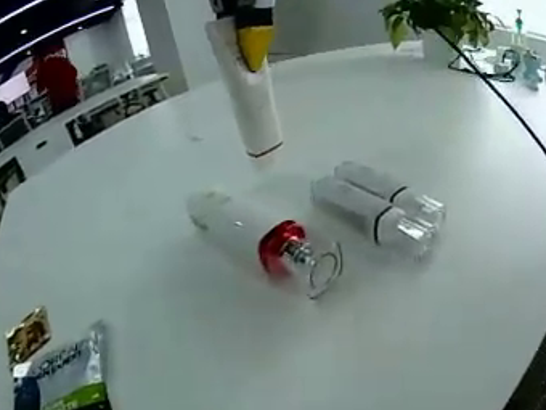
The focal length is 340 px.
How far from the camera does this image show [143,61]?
4535mm

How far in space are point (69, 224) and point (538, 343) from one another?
581mm

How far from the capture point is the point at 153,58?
2.89m

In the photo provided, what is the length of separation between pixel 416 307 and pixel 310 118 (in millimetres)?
432

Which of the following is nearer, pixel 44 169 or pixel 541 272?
pixel 541 272

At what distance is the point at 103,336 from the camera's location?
0.25m

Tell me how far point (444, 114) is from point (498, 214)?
311 millimetres

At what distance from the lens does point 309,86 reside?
0.81m

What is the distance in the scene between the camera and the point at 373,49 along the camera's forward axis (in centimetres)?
136.3

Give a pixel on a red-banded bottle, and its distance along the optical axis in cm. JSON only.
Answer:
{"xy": [265, 238], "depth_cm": 25.1}

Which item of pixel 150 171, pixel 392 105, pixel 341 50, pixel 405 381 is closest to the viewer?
pixel 405 381

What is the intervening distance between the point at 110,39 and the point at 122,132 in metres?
5.28

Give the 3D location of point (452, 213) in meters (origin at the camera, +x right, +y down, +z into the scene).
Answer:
(0.169, 0.000, 0.294)

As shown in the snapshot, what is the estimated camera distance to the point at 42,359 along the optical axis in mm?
240

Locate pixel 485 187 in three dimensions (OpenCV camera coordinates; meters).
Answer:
(0.229, -0.033, 0.322)

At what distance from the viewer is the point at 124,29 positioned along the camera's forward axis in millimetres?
4816

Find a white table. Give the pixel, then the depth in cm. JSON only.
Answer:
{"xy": [410, 354], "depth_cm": 18.2}

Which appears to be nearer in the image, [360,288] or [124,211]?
[360,288]

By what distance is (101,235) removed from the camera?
0.40m

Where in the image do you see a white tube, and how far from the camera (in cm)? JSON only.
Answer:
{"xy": [251, 102], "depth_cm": 33.4}
